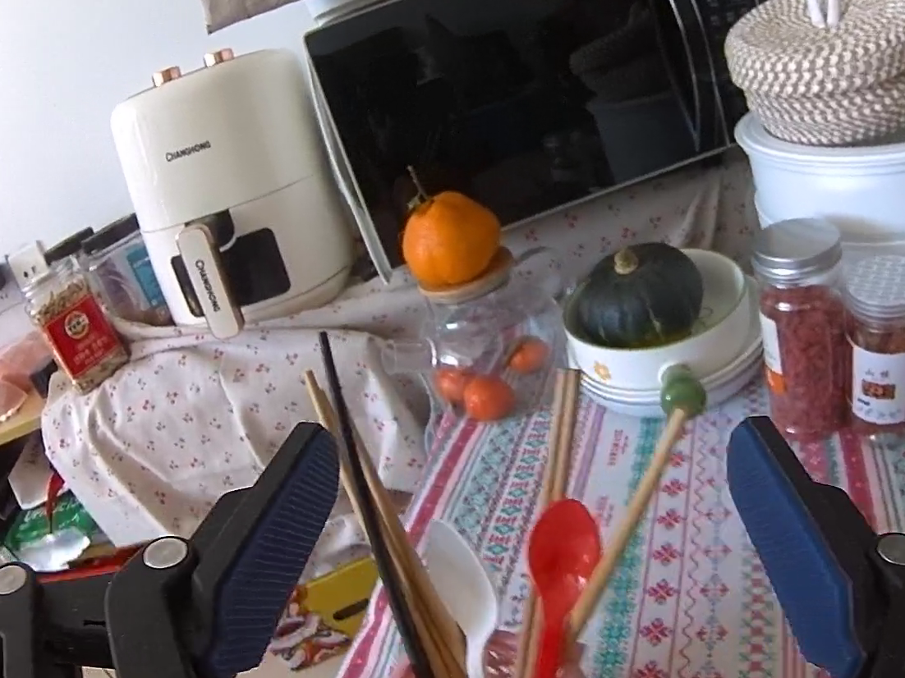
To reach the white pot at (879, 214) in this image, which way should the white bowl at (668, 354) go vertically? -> up
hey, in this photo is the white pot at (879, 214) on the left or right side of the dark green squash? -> right
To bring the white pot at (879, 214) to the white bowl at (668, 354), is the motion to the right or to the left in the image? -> left
